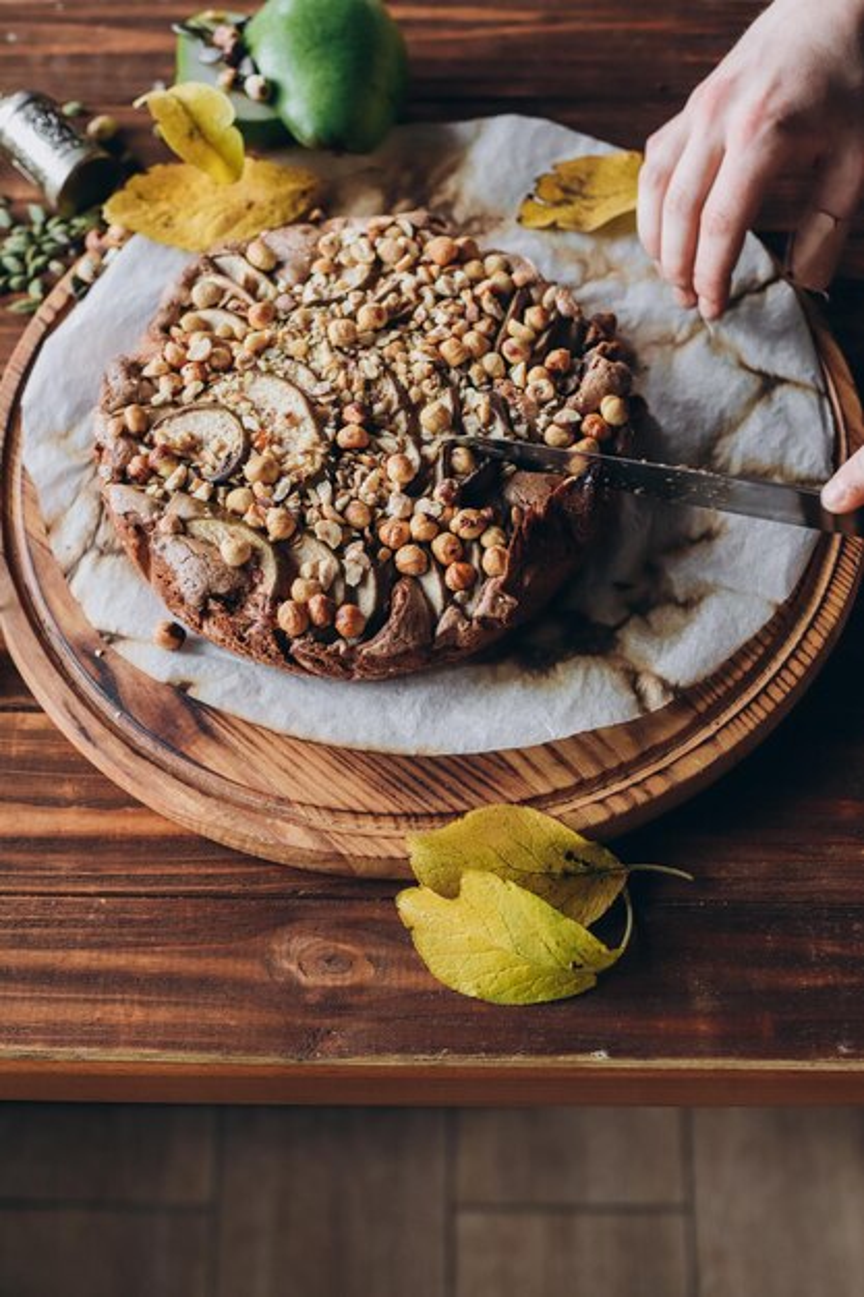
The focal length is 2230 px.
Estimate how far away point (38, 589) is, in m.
0.91
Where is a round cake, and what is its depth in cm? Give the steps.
Position in the image: (357, 444)
Opposite edges: (104, 498), (630, 382)
Apparent span = √((630 − 104)² + (498 − 382)²) = 539 px
Real span ≈ 21.2 cm
Distance = focal length × real span ÷ apparent span = 2230 × 21.2 ÷ 539 = 87.7 cm
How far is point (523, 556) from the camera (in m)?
0.85
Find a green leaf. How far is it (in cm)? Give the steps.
Position in the image: (502, 943)
Opposite edges: (398, 910), (610, 966)
Apparent span = √((610 − 398)² + (966 − 910)²) = 219 px
Real span ≈ 8.2 cm
Distance = focal length × real span ÷ apparent span = 2230 × 8.2 ÷ 219 = 83.5 cm
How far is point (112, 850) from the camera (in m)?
0.88
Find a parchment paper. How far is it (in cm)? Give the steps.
Position in the image: (632, 570)
Opposite edges: (42, 496), (825, 458)
Apparent span = √((825 − 42)² + (496 − 458)²) = 784 px
Real span ≈ 32.0 cm
Distance = focal length × real span ÷ apparent span = 2230 × 32.0 ÷ 784 = 91.0 cm
